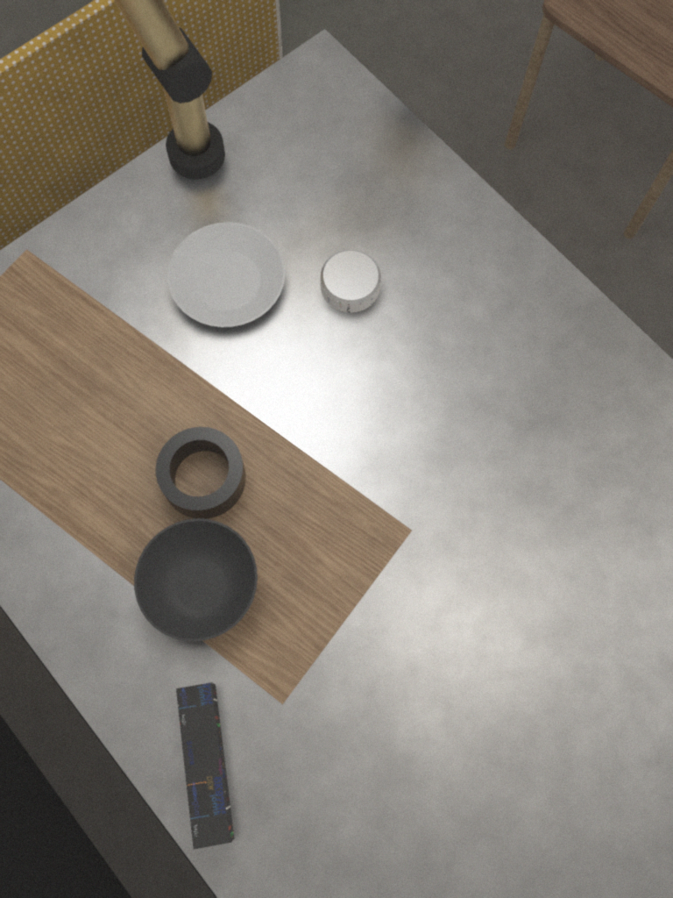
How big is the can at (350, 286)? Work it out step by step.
Actual span ~ 8.9 cm
Opposite edges: (350, 250), (350, 312)
Span in pixels = 312 - 250 = 62 px
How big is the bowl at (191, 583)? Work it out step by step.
Actual span ~ 15.2 cm
Opposite edges: (151, 624), (239, 535)
Span in pixels = sqrt((239 - 151)**2 + (624 - 535)**2) = 125 px
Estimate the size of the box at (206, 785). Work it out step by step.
Actual span ~ 17.7 cm
Opposite edges: (194, 685), (214, 844)
Span in pixels = sqrt((214 - 194)**2 + (844 - 685)**2) = 160 px
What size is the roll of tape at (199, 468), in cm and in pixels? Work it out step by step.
Actual span ~ 11.9 cm
Opposite edges: (176, 434), (227, 510)
Span in pixels = sqrt((227 - 176)**2 + (510 - 434)**2) = 92 px
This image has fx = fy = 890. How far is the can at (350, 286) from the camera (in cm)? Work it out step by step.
Distance from the camera = focal length * actual span / span in pixels = 890 * 8.9 / 62 = 127.8 cm
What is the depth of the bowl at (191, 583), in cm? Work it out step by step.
Distance from the camera = focal length * actual span / span in pixels = 890 * 15.2 / 125 = 108.2 cm
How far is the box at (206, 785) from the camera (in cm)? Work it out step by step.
Distance from the camera = focal length * actual span / span in pixels = 890 * 17.7 / 160 = 98.5 cm
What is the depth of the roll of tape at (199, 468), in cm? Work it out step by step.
Distance from the camera = focal length * actual span / span in pixels = 890 * 11.9 / 92 = 115.1 cm
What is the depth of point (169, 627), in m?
1.095
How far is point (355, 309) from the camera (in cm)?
125.0
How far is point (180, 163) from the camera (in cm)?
129.8
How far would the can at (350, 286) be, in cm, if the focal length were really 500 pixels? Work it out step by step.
Distance from the camera = focal length * actual span / span in pixels = 500 * 8.9 / 62 = 71.8 cm
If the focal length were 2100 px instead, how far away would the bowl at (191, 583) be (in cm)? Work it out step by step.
Distance from the camera = focal length * actual span / span in pixels = 2100 * 15.2 / 125 = 255.4 cm
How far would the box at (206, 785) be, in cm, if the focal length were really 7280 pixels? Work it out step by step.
Distance from the camera = focal length * actual span / span in pixels = 7280 * 17.7 / 160 = 805.4 cm
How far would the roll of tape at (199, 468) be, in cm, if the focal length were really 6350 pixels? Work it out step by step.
Distance from the camera = focal length * actual span / span in pixels = 6350 * 11.9 / 92 = 821.4 cm
